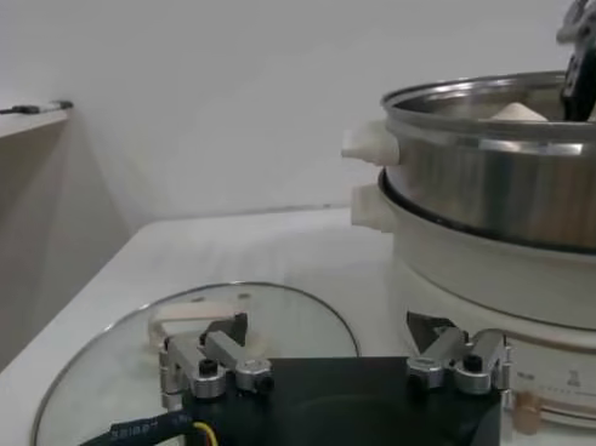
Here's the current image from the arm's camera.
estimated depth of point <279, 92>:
641 mm.
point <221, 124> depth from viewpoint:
665 mm.
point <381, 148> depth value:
307 mm.
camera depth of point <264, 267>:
541 mm.
